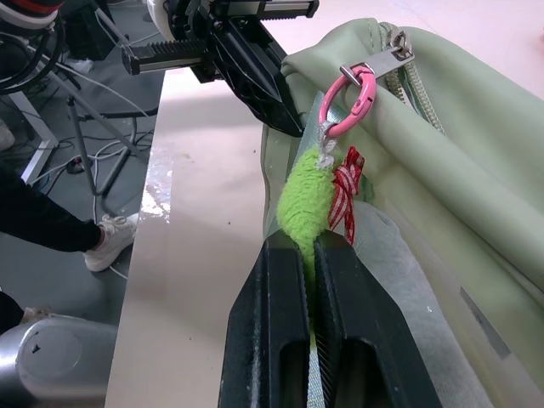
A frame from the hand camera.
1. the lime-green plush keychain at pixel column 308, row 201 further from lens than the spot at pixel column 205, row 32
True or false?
false
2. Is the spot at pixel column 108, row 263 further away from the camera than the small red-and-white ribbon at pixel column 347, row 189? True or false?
true
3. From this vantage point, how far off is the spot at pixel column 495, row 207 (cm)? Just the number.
9.2
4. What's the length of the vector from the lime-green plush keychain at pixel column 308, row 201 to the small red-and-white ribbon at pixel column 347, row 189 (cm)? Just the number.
1.4
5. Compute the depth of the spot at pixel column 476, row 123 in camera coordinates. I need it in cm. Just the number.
12.6
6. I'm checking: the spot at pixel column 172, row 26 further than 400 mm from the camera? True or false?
false
